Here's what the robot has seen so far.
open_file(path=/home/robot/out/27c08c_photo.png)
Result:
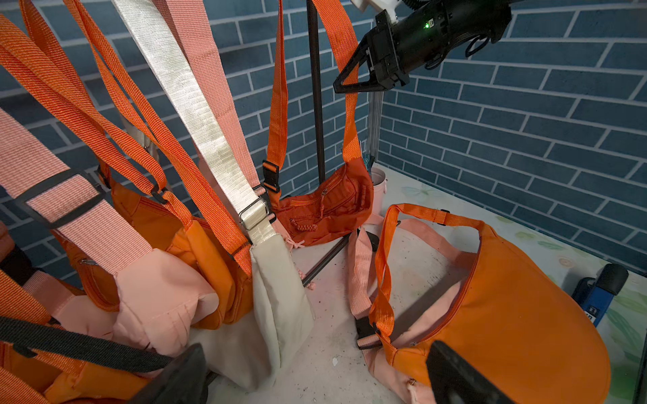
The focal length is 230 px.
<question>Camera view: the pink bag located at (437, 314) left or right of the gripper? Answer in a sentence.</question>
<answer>In this image, the pink bag located at (437, 314) sits on the gripper's right.</answer>
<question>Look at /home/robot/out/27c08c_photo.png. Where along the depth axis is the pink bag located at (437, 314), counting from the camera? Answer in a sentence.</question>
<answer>The camera sees the pink bag located at (437, 314) at a depth of 34.7 centimetres.</answer>
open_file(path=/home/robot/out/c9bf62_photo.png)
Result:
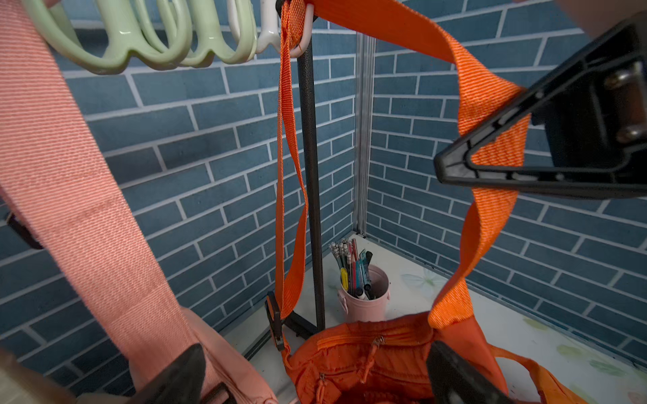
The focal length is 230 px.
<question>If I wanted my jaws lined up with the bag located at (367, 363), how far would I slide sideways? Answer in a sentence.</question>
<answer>The lateral shift required before the jaws line up with the bag located at (367, 363) is 5.7 centimetres right.</answer>
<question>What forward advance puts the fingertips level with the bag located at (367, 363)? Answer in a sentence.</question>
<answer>Projected onto the approach axis, the distance from the fingertips to the bag located at (367, 363) comes to 9.2 centimetres.</answer>
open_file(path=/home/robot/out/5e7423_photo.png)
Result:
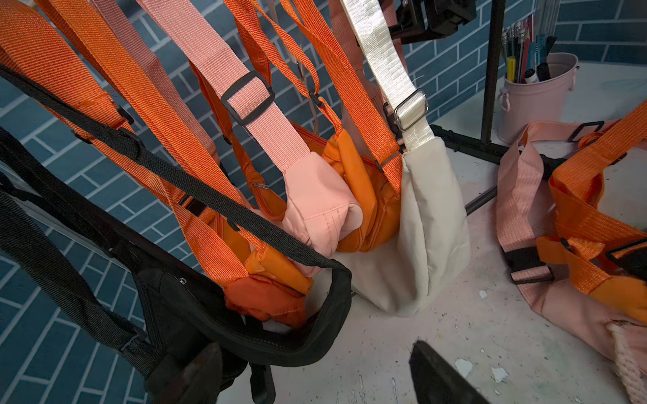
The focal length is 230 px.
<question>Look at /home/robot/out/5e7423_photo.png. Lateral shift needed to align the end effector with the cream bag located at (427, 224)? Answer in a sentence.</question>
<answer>The lateral move that lines the hand up with the cream bag located at (427, 224) is 12.3 centimetres right.</answer>
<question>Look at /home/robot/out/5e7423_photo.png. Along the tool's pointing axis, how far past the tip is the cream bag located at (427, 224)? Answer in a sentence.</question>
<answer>The forward distance from the fingertips along the gripper's axis to the cream bag located at (427, 224) is 15.7 centimetres.</answer>
